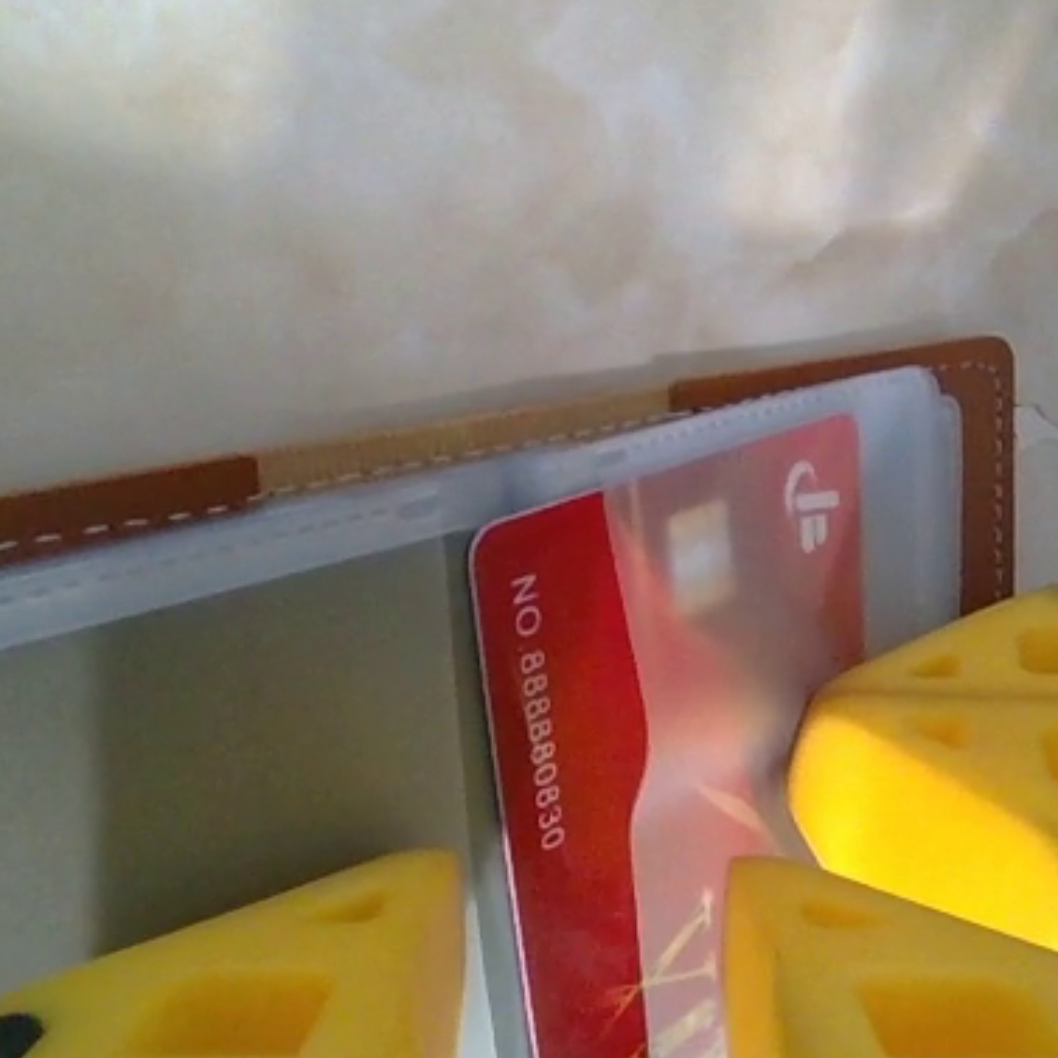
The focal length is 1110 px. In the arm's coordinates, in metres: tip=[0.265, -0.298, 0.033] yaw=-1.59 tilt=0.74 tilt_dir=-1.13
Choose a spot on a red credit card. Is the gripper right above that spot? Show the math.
Red credit card: pixel (660, 753)
Going straight down, the gripper lands at: (531, 869)
Offset right in the picture ≈ 0.016 m
Offset up in the picture ≈ 0.007 m
Picture right, in the arm's axes = (cos(yaw), sin(yaw)) = (cos(-1.59), sin(-1.59)) = (-0.019, -1.000)
Picture up, in the arm's axes = (-sin(yaw), cos(yaw)) = (1.000, -0.019)
Move = offset right × picture right + offset up × picture up = 0.016 × (-0.019, -1.000) + 0.007 × (1.000, -0.019) = (0.007, -0.016) m
New position = tip + move = (0.265, -0.298) + (0.007, -0.016) = (0.272, -0.314) m
Length of the move = √(0.007² + (-0.016)²) = 0.017 m
Lined up (within 0.02 m)? 0.017 < 0.02, so yes
